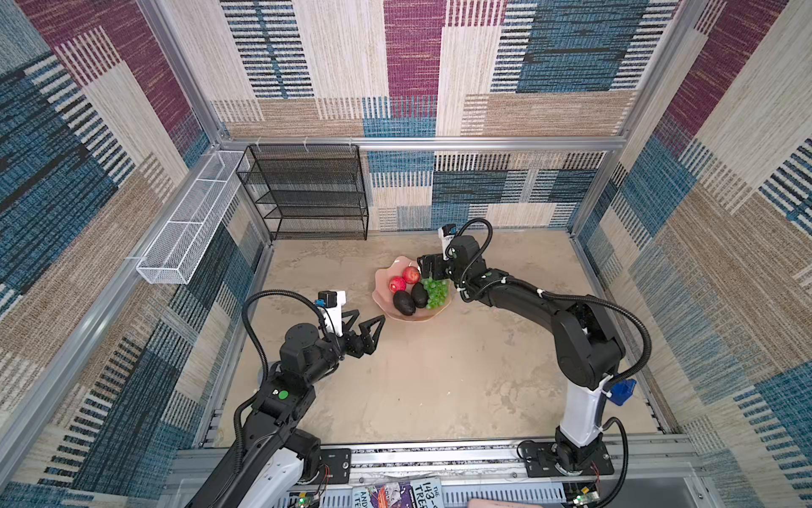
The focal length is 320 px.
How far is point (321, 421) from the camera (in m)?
0.819
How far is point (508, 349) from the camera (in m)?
0.942
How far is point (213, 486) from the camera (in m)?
0.448
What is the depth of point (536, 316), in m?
0.598
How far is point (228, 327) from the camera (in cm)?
100.5
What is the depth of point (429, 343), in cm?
94.4
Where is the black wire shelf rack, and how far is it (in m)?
(297, 192), 1.124 m
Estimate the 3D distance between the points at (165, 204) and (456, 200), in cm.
85.8
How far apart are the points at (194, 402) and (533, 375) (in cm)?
90.9
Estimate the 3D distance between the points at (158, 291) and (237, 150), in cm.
45.1
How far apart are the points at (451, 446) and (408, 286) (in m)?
0.473
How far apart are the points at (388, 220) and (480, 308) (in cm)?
48.0
